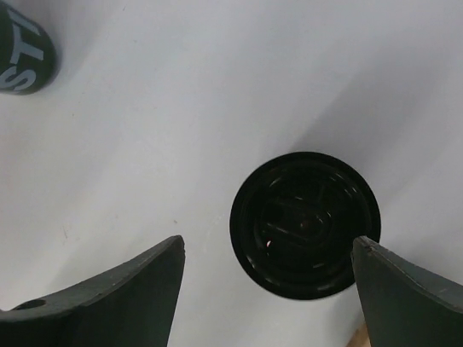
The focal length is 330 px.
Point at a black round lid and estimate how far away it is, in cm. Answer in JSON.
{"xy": [301, 209], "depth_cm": 22.3}
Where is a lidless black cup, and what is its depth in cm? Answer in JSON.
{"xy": [24, 51], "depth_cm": 24.7}
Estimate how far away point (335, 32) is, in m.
0.268
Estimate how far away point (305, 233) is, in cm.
22.3
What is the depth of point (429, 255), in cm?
28.0
